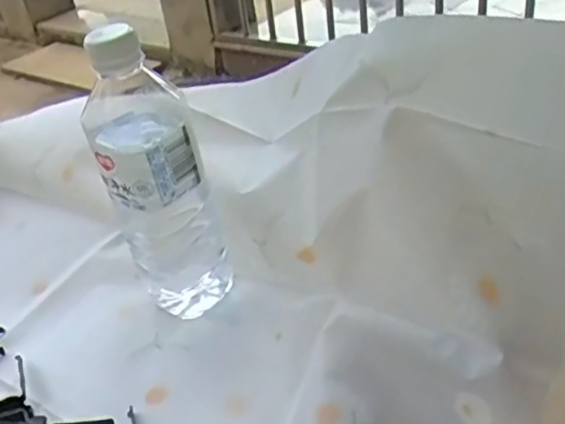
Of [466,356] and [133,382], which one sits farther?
[133,382]

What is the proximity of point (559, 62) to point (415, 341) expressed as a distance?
187mm

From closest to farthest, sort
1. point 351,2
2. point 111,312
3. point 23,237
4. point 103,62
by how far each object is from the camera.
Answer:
point 103,62 < point 111,312 < point 23,237 < point 351,2

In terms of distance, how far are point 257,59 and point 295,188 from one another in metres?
1.855

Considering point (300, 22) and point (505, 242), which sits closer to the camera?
point (505, 242)

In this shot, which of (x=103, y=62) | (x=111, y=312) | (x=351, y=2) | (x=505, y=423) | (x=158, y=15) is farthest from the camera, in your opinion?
(x=158, y=15)

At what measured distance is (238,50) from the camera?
2.223m

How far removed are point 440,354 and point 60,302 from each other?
0.304m

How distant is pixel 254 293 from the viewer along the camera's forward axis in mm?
481

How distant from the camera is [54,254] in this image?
568mm

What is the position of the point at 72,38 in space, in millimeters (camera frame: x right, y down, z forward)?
(-891, -737, 2759)

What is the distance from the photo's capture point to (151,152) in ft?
1.321

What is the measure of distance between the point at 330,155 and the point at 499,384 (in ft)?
0.526

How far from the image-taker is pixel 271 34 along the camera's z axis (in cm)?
221.5

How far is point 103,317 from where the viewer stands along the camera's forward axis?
1.615 ft

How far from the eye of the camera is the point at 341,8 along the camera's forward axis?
6.679 ft

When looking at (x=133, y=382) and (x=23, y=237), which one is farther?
(x=23, y=237)

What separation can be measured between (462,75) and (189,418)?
311mm

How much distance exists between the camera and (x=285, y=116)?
0.509m

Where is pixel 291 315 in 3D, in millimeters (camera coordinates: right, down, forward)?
(6, 70, 437)

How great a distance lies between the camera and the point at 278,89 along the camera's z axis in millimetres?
521

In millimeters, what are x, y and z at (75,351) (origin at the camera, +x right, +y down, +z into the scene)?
(-149, 101, 465)

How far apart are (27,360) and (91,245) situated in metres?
0.130
